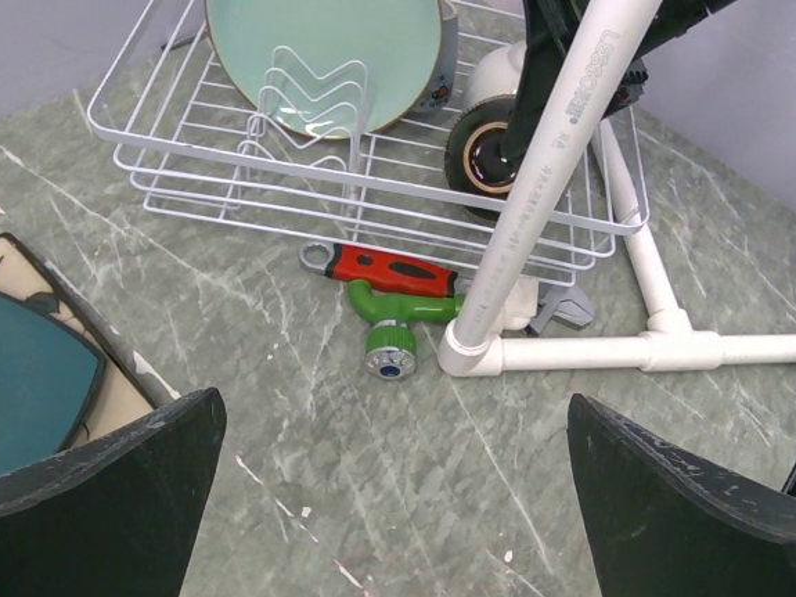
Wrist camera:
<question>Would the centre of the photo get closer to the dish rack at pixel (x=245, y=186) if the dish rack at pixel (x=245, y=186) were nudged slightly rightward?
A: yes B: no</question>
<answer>A</answer>
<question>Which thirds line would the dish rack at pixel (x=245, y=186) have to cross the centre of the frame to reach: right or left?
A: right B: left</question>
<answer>A</answer>
